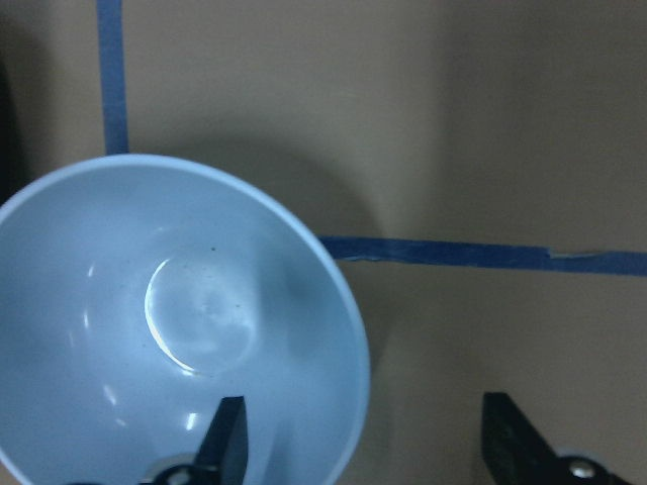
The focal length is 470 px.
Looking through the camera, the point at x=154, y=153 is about 19.0 cm away.
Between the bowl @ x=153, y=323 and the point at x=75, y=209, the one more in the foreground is the point at x=75, y=209.
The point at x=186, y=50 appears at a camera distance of 18.2 cm.
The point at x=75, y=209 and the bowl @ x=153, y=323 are 6.2 cm apart.
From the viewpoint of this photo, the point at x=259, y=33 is 17.9 cm away.
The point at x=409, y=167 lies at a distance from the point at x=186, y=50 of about 9.8 cm.
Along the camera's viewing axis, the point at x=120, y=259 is 18.3 cm out.
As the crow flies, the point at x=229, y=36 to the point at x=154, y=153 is 5.5 cm.
